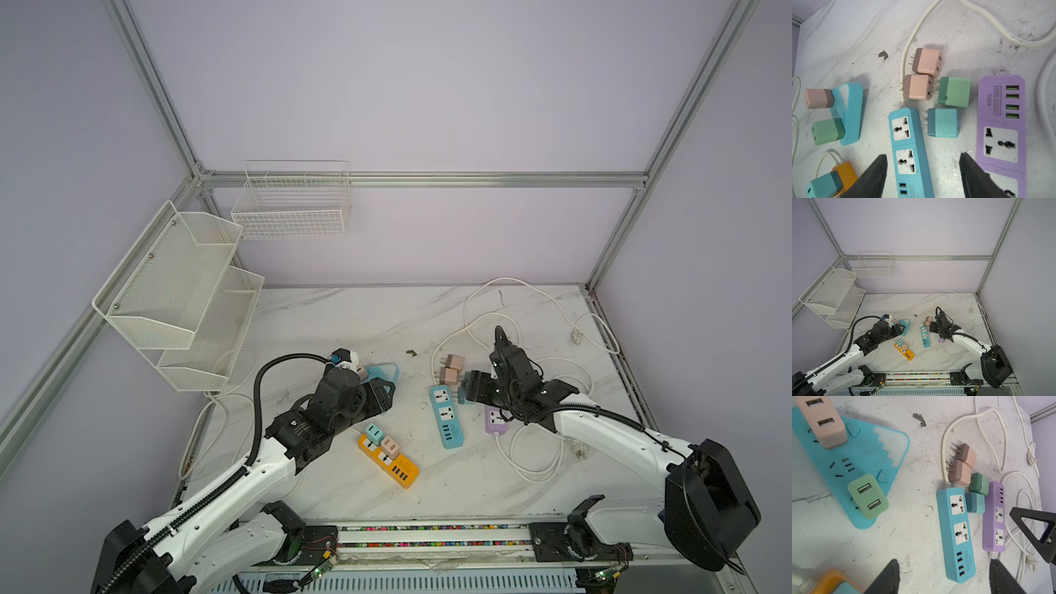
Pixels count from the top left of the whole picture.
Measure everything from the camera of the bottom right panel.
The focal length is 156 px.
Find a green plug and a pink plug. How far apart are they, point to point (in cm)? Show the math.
Green plug: at (868, 496), depth ≈ 15.8 cm
Pink plug: at (821, 418), depth ≈ 14.4 cm
Offset in the image plane ≈ 7.8 cm
Depth offset = 15.8 - 14.4 = 1.4 cm
Total distance = sqrt(offset in the image plane^2 + depth offset^2) = sqrt(7.8^2 + 1.4^2) = 7.9 cm
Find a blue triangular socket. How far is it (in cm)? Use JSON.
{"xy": [863, 456], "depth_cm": 19.9}
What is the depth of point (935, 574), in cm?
27.8
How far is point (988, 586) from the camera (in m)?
0.357
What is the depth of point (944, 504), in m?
0.293
